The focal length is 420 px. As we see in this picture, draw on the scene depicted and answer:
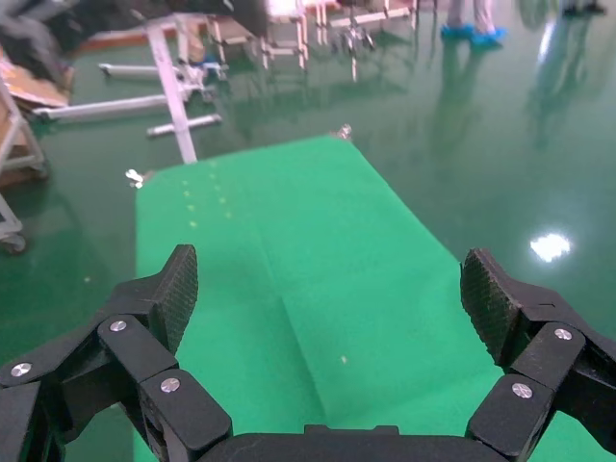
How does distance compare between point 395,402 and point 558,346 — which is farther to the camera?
point 395,402

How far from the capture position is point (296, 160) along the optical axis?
1.16 metres

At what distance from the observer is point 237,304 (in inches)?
31.01

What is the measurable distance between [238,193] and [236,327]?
42.0 cm

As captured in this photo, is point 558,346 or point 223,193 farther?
point 223,193

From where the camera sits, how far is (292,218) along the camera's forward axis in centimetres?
96.5

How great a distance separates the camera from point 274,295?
0.79 m

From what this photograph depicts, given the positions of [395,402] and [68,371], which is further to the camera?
[395,402]

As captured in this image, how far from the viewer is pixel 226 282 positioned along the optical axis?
2.740ft

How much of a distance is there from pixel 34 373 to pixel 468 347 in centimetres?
66.5

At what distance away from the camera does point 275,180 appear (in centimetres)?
109.3

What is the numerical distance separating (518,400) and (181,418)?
6.4cm

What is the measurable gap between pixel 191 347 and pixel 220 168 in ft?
1.92

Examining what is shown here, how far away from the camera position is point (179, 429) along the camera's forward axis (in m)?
0.07

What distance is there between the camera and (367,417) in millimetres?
588

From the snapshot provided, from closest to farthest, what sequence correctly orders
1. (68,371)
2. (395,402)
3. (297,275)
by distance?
(68,371) → (395,402) → (297,275)

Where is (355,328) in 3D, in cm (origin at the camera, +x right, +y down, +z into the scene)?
(8.1, 16.7, 71.6)

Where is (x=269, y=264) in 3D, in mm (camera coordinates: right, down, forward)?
(-80, 68, 860)

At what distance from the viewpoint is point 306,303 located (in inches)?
30.36

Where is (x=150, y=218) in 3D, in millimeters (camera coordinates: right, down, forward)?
(-386, -29, 1028)

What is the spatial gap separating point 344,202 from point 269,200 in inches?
7.15

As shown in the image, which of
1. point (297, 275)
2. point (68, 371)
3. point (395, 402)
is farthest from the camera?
point (297, 275)

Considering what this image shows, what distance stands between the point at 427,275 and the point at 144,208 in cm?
71.1
